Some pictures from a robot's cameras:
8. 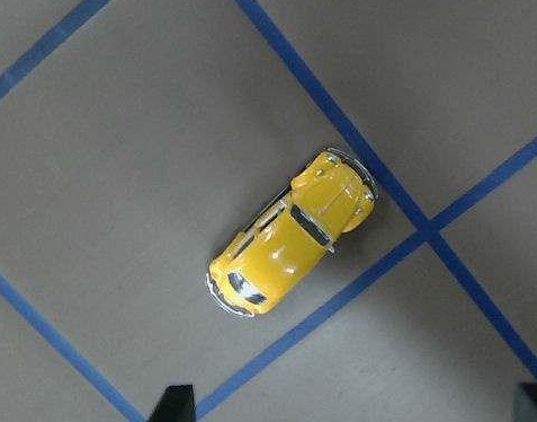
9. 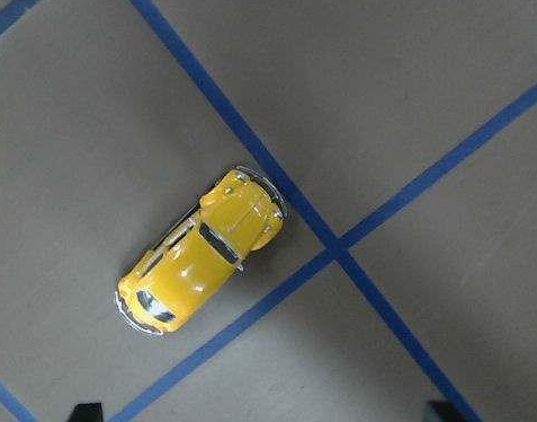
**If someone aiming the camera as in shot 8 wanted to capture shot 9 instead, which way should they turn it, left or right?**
right

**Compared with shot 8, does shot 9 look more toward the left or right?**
right

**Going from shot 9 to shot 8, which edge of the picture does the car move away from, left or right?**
left

